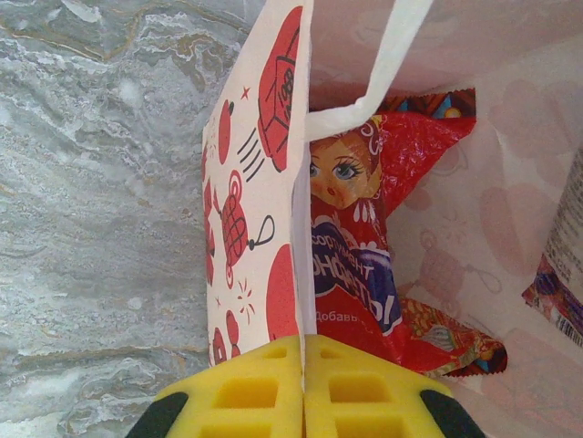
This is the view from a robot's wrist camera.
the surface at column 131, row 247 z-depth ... 0.290 m
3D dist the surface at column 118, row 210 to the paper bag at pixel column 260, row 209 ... 0.198 m
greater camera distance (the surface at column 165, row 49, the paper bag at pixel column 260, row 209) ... the surface at column 165, row 49
